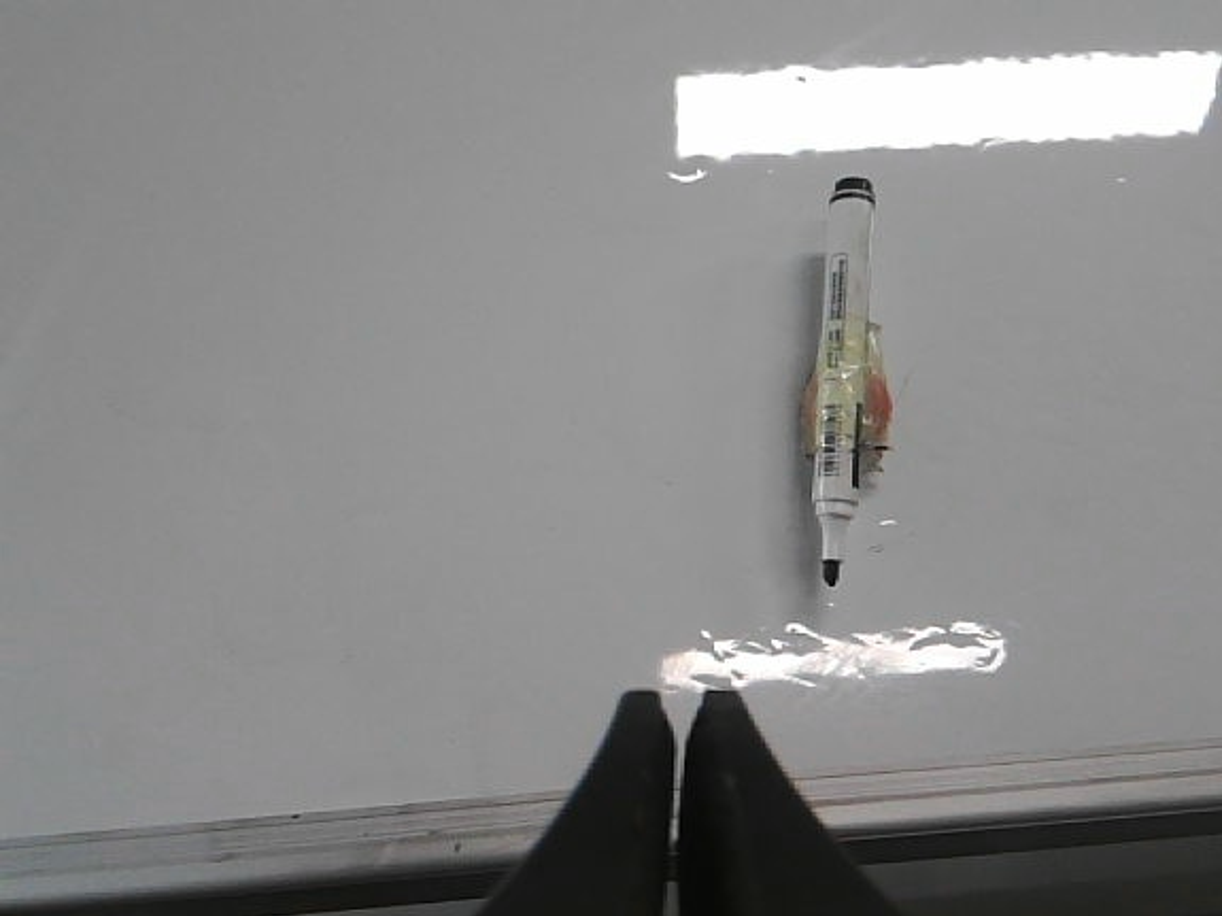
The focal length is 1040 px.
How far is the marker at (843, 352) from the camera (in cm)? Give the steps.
Physical span ≈ 13.4 cm
Opposite edges: (826, 580), (856, 178)
Span in pixels = √((856 - 826)² + (580 - 178)²) = 403 px
Distance = focal length × physical span / span in pixels = 1040 × 13.4 / 403 = 34.6 cm
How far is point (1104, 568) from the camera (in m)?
0.350
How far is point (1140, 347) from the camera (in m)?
0.372
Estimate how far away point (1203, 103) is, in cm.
40.0
